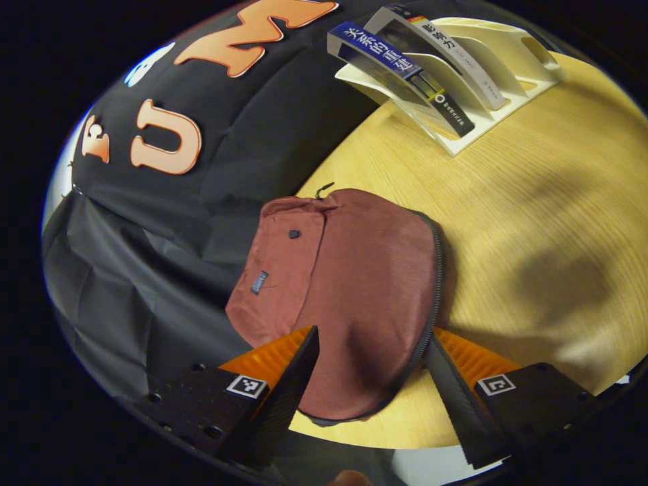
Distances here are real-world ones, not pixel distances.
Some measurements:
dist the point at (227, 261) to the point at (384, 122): 72 centimetres
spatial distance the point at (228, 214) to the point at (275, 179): 24 centimetres
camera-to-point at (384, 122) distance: 42 centimetres
